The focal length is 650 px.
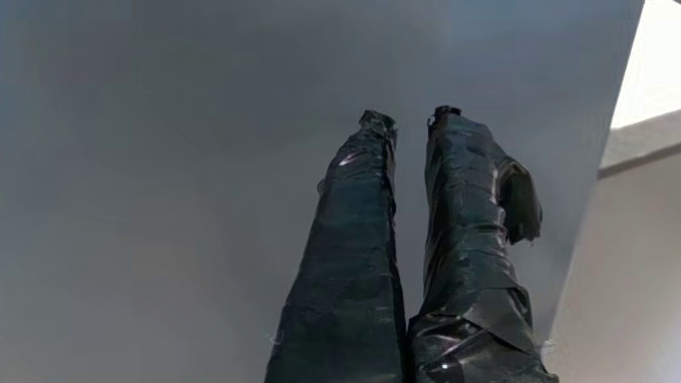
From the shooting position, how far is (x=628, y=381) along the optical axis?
0.845 metres

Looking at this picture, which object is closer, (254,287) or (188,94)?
(188,94)

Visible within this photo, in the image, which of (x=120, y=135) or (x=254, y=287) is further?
(x=254, y=287)

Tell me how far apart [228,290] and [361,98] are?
0.116m

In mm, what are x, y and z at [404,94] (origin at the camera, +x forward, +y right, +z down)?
(255, 25, -37)

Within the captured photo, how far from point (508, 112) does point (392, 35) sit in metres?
0.071

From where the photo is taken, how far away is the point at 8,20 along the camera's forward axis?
0.640 ft

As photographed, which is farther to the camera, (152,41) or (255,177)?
(255,177)

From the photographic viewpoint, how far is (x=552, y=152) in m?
0.306

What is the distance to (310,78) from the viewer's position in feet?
0.781

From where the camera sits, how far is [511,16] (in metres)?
0.245

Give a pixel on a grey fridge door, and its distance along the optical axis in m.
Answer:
(83, 79), 0.215 m

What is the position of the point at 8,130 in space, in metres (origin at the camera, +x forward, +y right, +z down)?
(0.220, -0.114, -0.021)

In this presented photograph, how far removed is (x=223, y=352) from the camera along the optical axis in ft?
1.109

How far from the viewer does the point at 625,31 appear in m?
0.266

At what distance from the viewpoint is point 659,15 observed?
0.554 metres

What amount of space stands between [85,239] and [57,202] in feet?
0.074

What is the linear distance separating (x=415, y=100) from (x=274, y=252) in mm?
94
